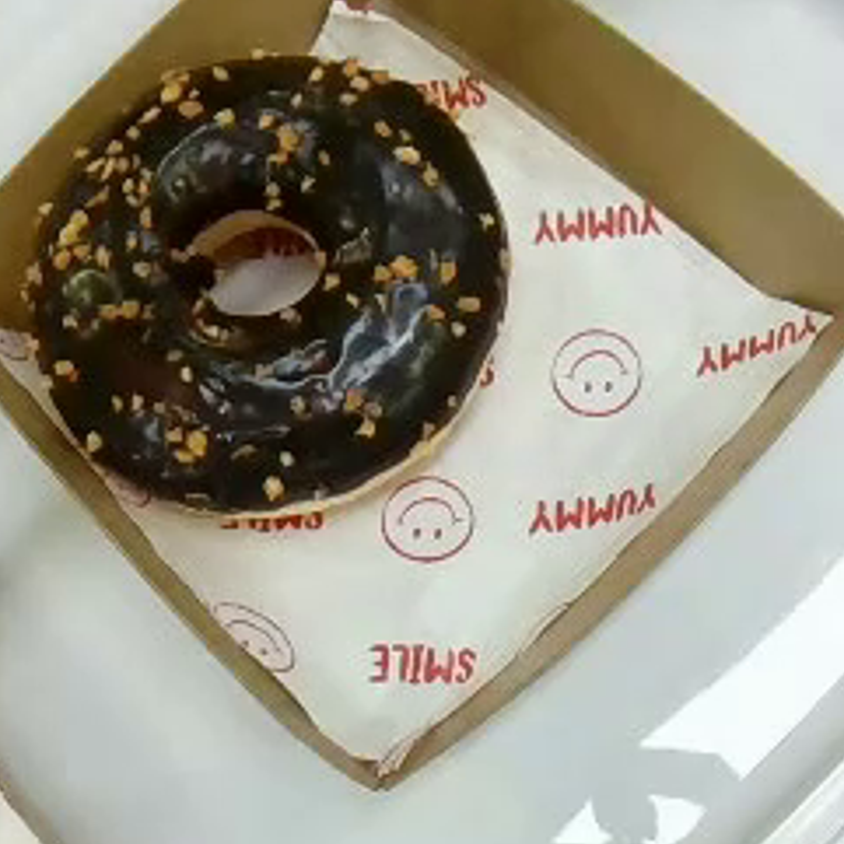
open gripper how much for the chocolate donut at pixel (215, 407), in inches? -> roughly 3.5 inches
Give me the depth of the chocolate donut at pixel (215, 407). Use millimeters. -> roughly 224 millimeters
